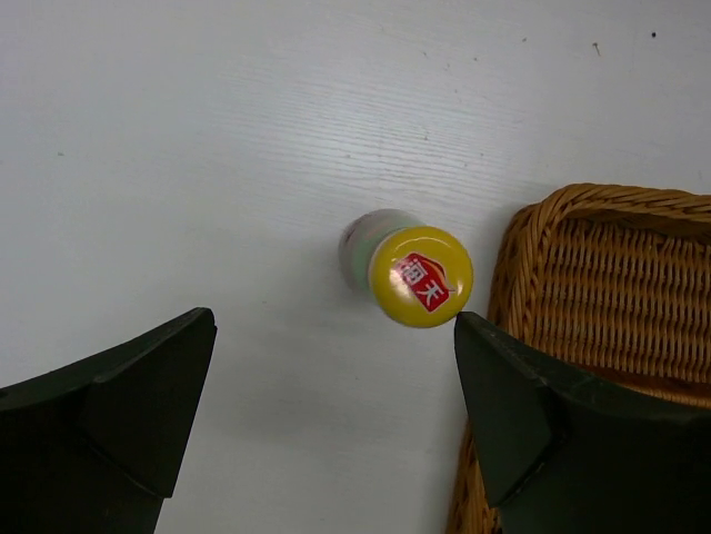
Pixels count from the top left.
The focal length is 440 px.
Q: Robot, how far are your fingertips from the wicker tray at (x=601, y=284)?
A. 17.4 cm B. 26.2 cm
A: B.
